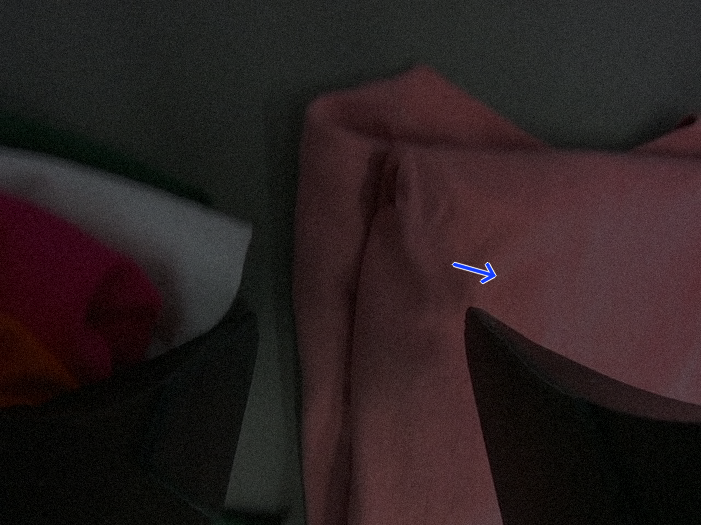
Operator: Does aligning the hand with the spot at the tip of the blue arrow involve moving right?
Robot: yes
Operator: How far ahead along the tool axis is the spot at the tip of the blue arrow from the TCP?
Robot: about 13 mm
